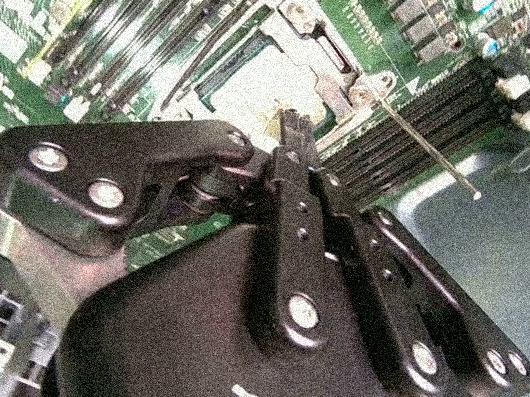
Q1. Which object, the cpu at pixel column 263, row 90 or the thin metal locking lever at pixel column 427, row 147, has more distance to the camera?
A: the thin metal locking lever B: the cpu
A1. B

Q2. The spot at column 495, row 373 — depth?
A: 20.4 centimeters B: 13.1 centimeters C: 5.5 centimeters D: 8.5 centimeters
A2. D

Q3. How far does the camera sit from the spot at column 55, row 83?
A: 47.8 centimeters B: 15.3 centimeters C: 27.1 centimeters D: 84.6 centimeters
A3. B

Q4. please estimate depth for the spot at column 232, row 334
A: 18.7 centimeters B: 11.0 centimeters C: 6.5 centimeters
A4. C

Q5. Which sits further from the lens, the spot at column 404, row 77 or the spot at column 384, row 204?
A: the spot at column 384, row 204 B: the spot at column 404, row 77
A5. A

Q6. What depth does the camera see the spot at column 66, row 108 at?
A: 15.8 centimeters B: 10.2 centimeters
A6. A

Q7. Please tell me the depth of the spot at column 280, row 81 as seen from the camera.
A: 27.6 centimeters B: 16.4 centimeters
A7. B

